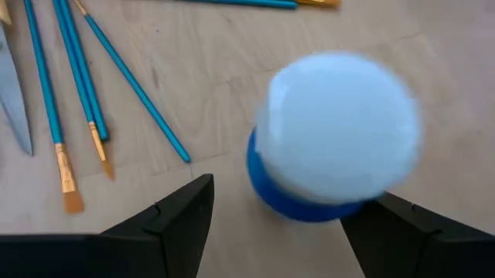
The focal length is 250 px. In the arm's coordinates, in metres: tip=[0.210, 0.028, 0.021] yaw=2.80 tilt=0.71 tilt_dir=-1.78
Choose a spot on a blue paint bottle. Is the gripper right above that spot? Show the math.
Blue paint bottle: at (329, 139)
Spot straight below the gripper: (273, 181)
Offset right in the picture ≈ 0.015 m
Offset up in the picture ≈ 0.001 m
Picture right, in the arm's axes = (cos(yaw), sin(yaw)) = (cos(2.80), sin(2.80)) = (-0.942, 0.335)
Picture up, in the arm's axes = (-sin(yaw), cos(yaw)) = (-0.335, -0.942)
Move = offset right × picture right + offset up × picture up = 0.015 × (-0.942, 0.335) + 0.001 × (-0.335, -0.942) = (-0.014, 0.004) m
New position = tip + move = (0.210, 0.028) + (-0.014, 0.004) = (0.196, 0.032) m
Length of the move = √((-0.014)² + 0.004²) = 0.015 m
Lined up (within 0.02 m)? 0.015 < 0.02, so yes
